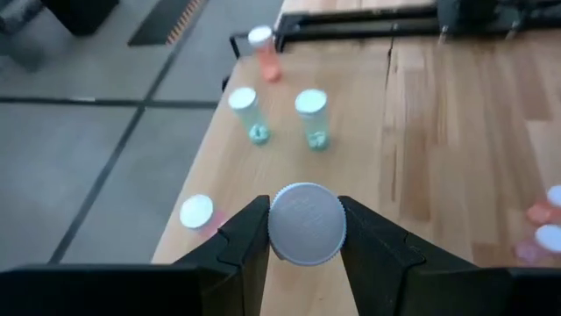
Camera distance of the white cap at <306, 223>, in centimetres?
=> 9.1 cm
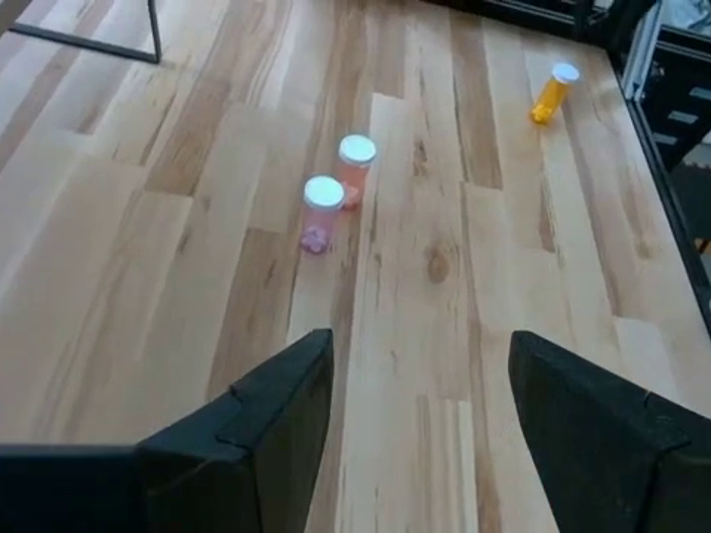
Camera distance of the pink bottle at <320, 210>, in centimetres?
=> 32.8 cm
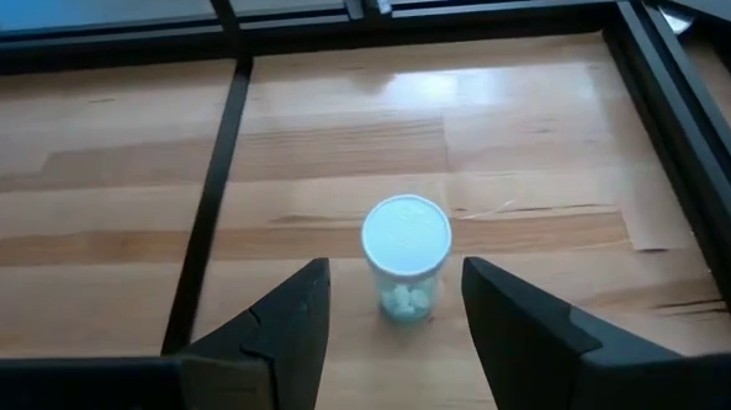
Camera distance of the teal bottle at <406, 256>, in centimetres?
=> 11.4 cm
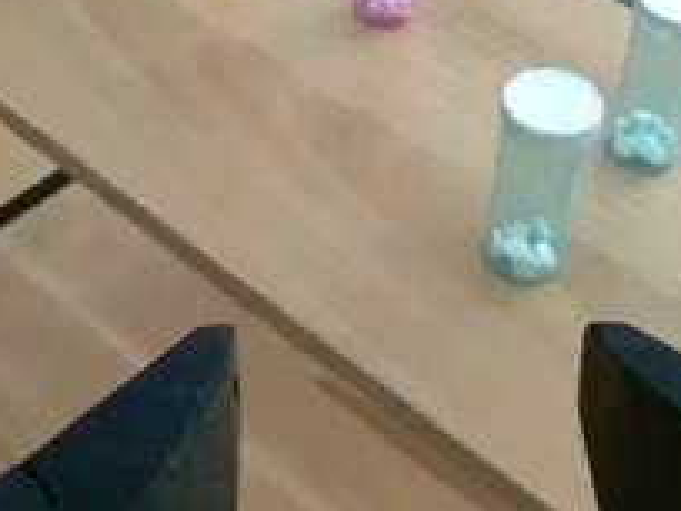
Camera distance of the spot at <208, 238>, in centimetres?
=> 32.9 cm
